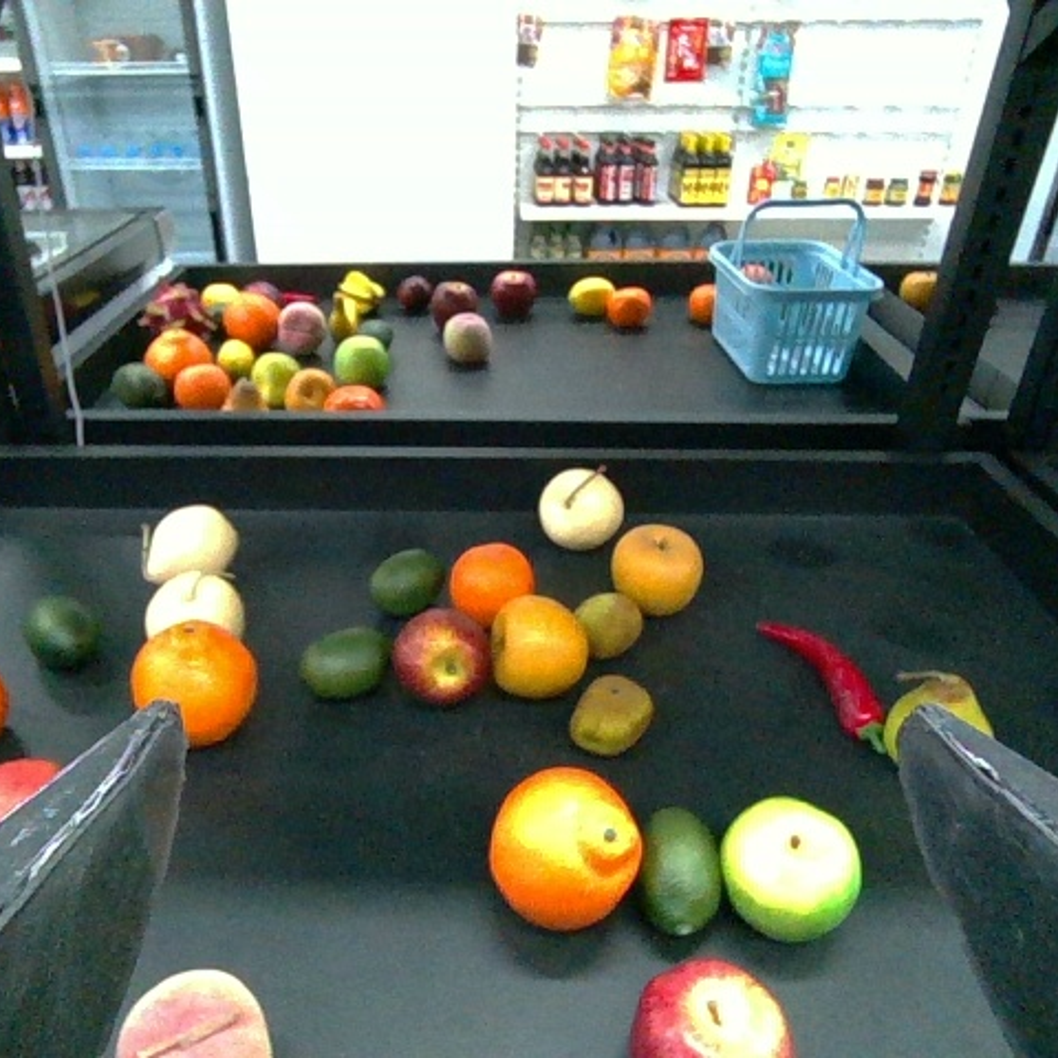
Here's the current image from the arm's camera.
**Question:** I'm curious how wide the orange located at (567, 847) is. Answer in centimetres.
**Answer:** Around 9.1 centimetres

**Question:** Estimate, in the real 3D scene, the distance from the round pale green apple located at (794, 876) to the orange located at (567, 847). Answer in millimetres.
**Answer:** Around 136 millimetres

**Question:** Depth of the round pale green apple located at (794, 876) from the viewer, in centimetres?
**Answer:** Around 51.7 centimetres

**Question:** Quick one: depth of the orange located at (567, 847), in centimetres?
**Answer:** Around 51.5 centimetres

